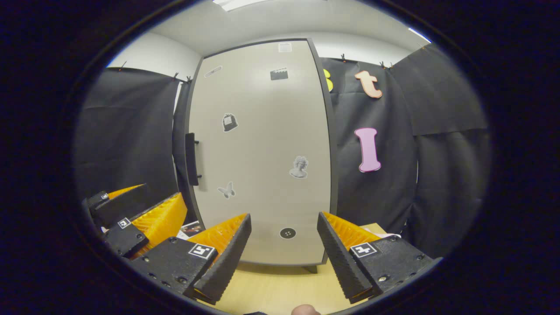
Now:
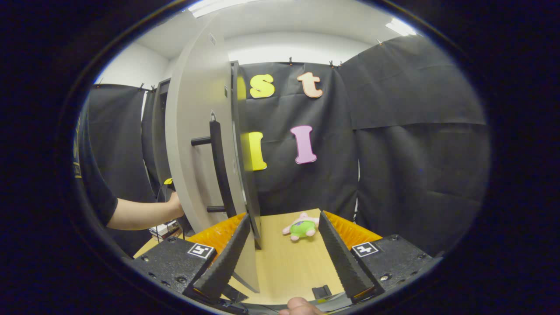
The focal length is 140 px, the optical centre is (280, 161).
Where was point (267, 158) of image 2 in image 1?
hidden
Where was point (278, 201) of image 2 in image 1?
hidden
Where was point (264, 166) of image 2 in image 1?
hidden
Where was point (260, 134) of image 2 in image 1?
hidden
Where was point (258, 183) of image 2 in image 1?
hidden
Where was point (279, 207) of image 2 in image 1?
hidden
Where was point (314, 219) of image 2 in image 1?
hidden
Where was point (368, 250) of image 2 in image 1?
on the gripper
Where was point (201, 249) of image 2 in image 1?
on the gripper
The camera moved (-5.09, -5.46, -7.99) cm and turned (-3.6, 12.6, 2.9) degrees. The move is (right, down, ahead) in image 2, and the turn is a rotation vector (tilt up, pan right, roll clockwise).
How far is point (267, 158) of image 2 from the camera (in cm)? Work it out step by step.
In image 1: hidden, so can't triangulate
Depth by eye ≈ 99.2 cm
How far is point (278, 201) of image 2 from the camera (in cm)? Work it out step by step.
In image 1: hidden, so can't triangulate
Depth by eye ≈ 102.3 cm
